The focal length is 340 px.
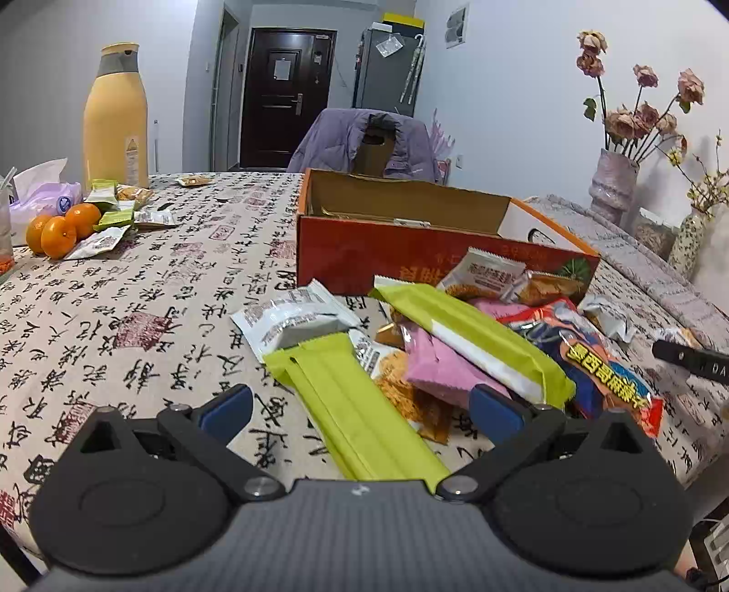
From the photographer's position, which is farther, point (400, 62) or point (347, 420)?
point (400, 62)

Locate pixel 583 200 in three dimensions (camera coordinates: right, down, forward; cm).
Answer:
(78.0, -36.3, 97.5)

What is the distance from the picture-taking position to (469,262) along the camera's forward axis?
0.835 ft

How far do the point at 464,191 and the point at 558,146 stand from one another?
37.99 inches

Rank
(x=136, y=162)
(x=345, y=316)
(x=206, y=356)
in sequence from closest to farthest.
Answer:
1. (x=206, y=356)
2. (x=345, y=316)
3. (x=136, y=162)

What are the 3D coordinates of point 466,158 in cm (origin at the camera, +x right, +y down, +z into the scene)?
(63.9, -89.0, 188.1)

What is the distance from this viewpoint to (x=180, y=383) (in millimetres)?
187

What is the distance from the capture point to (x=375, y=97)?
2.74 metres

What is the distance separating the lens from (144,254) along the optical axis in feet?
1.07

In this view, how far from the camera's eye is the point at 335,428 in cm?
15.6

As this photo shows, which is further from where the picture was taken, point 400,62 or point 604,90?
point 400,62

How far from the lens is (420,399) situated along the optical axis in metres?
0.19

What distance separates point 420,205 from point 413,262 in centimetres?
23.7

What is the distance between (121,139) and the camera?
1.475 ft

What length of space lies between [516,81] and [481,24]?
0.67m

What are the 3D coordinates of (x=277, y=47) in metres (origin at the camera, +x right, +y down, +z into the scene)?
(-1.141, -3.493, 3.563)

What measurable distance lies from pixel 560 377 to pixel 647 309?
0.39 meters

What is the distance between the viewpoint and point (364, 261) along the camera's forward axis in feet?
0.94

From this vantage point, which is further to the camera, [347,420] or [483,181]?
[483,181]

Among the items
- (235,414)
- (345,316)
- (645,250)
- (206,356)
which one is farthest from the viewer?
(645,250)

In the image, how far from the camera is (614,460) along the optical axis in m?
0.05

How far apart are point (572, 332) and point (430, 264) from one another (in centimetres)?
13.5

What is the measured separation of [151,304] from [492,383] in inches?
10.47
